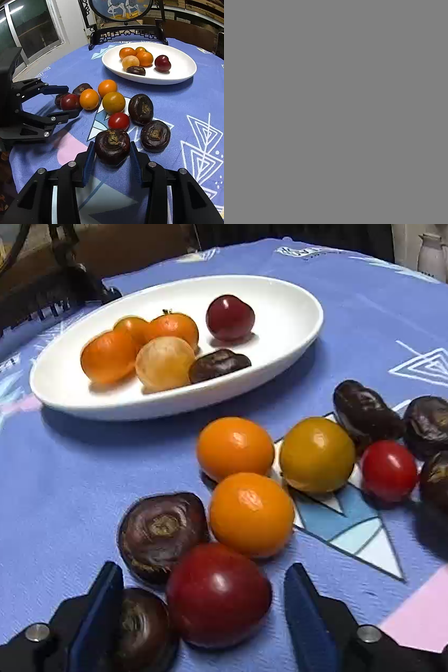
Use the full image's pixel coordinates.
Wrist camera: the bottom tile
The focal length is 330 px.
Q: Looking at the red plum seen at (217, 594), how wide is it? Report lengths in cm. A rough figure will do. Spell it out.
A: four centimetres
Q: How far is the red plum seen at (217, 594) from where the picture was taken? Report lengths in cm. A rough figure will do. Spell it out.
A: ten centimetres
